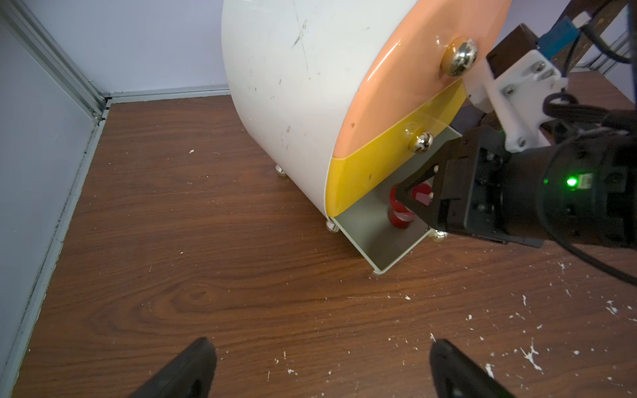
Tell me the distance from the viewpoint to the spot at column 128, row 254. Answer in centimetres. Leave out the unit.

31

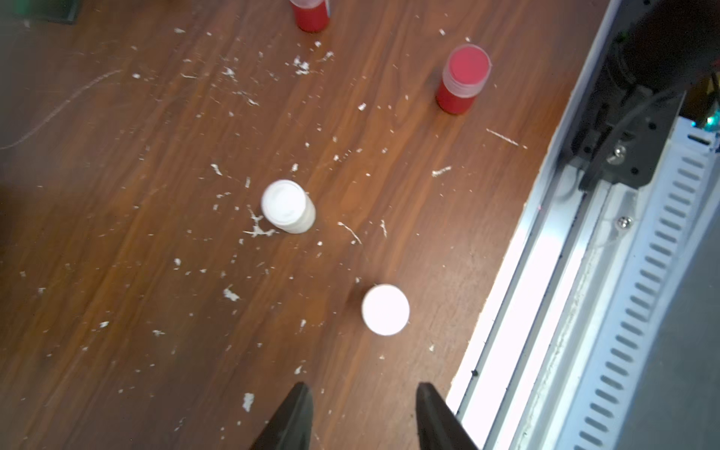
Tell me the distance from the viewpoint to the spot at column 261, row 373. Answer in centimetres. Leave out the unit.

21

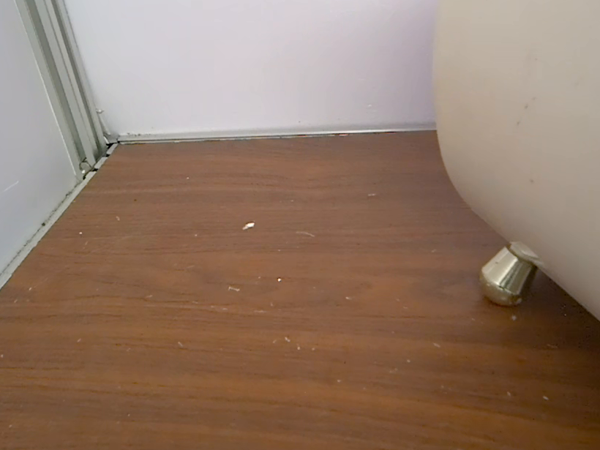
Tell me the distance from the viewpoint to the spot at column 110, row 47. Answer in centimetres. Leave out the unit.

48

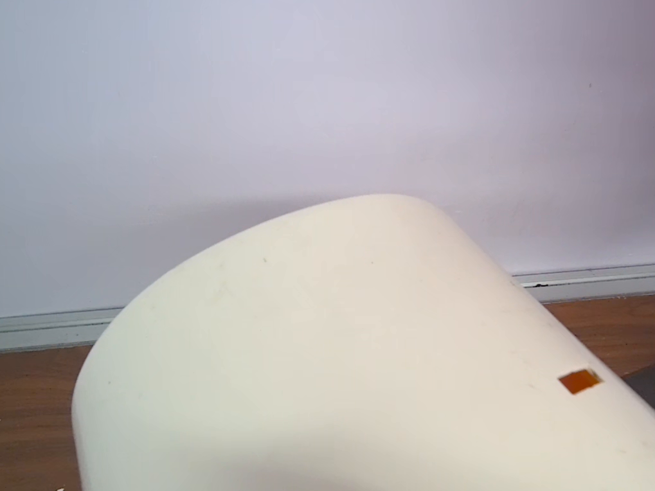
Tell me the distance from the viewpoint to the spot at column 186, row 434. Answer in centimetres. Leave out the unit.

13

